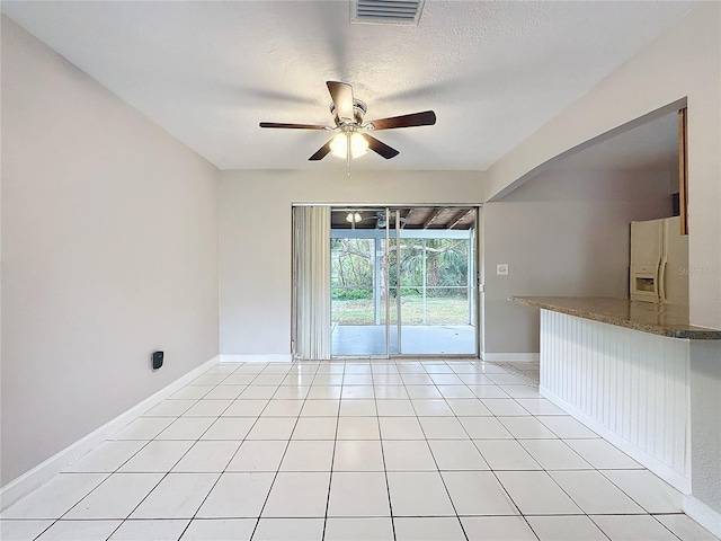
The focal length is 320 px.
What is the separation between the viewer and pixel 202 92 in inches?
90.7

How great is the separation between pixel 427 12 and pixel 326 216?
9.13ft

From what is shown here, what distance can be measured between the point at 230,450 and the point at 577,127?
333 cm

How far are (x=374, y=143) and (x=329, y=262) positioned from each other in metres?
2.00

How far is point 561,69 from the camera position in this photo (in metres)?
2.02

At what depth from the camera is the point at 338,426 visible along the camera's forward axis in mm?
2438

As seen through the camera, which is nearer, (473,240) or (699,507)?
(699,507)

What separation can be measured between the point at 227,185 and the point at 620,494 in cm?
452

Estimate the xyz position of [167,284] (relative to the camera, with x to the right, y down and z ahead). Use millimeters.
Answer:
(-1781, 130, 2971)

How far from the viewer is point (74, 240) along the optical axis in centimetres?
200

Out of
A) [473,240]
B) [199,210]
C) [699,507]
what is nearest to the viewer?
[699,507]

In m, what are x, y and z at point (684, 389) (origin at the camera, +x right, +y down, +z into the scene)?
(1.72, 0.63, 1.71)

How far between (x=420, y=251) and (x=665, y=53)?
127 inches

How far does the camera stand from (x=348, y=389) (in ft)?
10.5

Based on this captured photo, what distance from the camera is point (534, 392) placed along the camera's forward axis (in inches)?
122

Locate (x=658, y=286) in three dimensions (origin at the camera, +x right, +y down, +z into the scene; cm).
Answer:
(324, 18, 350)

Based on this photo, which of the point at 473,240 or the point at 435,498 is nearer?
the point at 435,498

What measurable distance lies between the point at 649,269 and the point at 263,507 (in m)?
4.54

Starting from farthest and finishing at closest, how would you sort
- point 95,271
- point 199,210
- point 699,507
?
point 199,210
point 95,271
point 699,507

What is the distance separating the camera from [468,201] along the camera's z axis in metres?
4.16

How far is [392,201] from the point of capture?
4.14 metres

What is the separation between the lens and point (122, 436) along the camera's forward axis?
7.53ft

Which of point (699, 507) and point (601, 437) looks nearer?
point (699, 507)
